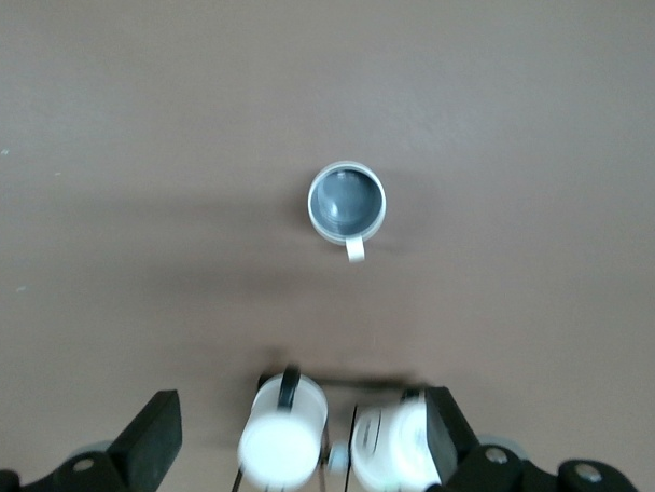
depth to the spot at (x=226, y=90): 50.8 cm
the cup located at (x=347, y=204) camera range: 52.1 cm
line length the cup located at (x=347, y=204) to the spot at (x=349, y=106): 11.9 cm
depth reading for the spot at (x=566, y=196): 51.7 cm
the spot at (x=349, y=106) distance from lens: 50.6 cm
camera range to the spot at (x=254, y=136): 51.9 cm
